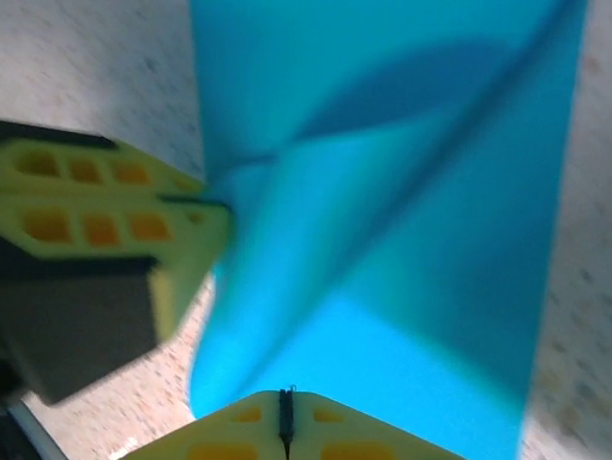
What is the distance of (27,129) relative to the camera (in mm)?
117

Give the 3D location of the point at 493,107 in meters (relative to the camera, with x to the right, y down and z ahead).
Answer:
(0.034, -0.022, 0.087)

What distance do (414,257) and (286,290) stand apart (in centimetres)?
3.4

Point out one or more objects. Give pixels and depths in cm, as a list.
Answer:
- paper (413, 311): 10.5 cm

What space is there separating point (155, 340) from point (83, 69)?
126 millimetres

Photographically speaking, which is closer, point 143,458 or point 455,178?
point 143,458

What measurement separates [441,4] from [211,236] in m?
0.076

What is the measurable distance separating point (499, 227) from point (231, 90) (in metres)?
0.081

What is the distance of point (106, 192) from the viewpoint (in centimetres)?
11.5

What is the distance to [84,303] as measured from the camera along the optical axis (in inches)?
3.81

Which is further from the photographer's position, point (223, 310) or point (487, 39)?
point (223, 310)

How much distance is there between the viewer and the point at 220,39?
13.1 cm

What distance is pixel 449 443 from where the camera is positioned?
10.7 cm

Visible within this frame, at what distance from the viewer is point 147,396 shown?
0.207 meters

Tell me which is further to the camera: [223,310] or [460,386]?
[223,310]

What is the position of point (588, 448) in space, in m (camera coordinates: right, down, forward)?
(0.052, 0.040, 0.088)

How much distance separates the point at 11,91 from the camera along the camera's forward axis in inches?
9.64

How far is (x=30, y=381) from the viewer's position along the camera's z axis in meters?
0.107
